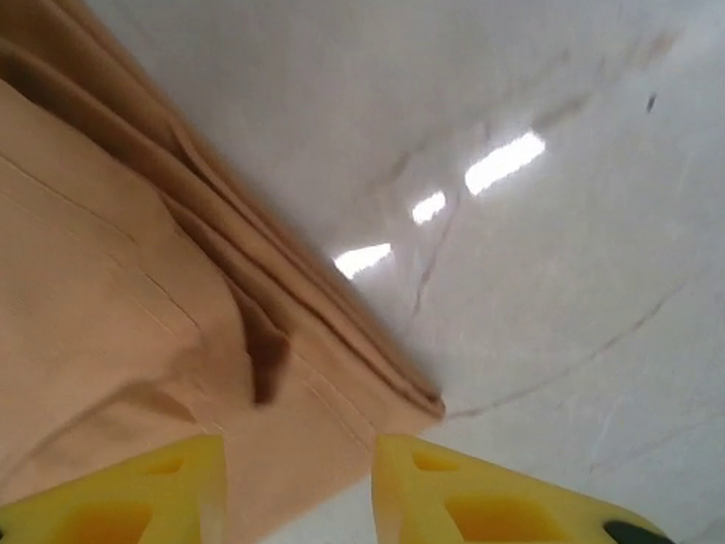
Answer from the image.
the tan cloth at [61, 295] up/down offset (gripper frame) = Up 10 mm.
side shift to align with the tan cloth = Left 49 mm.
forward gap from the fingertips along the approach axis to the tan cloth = 36 mm.
